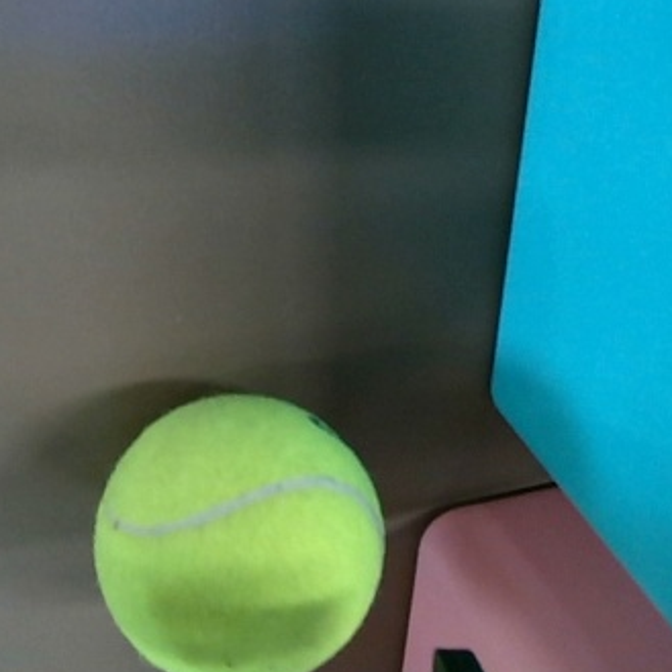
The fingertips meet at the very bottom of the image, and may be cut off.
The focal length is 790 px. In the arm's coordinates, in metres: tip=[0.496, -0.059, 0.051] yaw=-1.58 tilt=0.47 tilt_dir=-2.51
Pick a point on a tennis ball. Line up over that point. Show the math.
Tennis ball: pixel (240, 540)
Spot straight below the gripper: (206, 664)
Gap right in the picture ≈ 0.009 m
Gap up in the picture ≈ 0.026 m
Picture right, in the arm's axes = (cos(yaw), sin(yaw)) = (cos(-1.58), sin(-1.58)) = (-0.009, -1.000)
Picture up, in the arm's axes = (-sin(yaw), cos(yaw)) = (1.000, -0.009)
Move = gap right · picture right + gap up · picture up = 0.009 · (-0.009, -1.000) + 0.026 · (1.000, -0.009) = (0.026, -0.009) m
Goal = tip + move = (0.496, -0.059) + (0.026, -0.009) = (0.522, -0.068) m
Distance to move = √(0.026² + (-0.009)²) = 0.028 m
Lined up before the move (within 0.02 m)? 0.028 ≥ 0.02, so no
